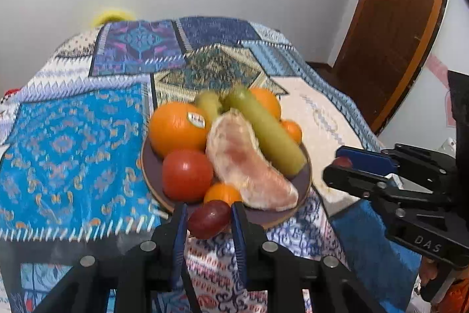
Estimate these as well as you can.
Measured against the brown plate near column 304, row 181, the tomato near column 187, row 174 falls to the left in the image.
If the robot picked up the brown plate near column 304, row 181, it would carry it to the dark red grape by moving it to the left in the frame.
Toward the dark red grape, the long green fruit near column 271, row 138 must move in the image in this vertical direction: down.
the tomato near column 187, row 174 is the destination; in depth from the camera, the dark red grape goes farther
the depth move for the dark red grape to reach the peeled pomelo segment, relative to the camera, is farther
the depth move for the brown plate near column 304, row 181 to reach the dark red grape, relative to the camera, is closer
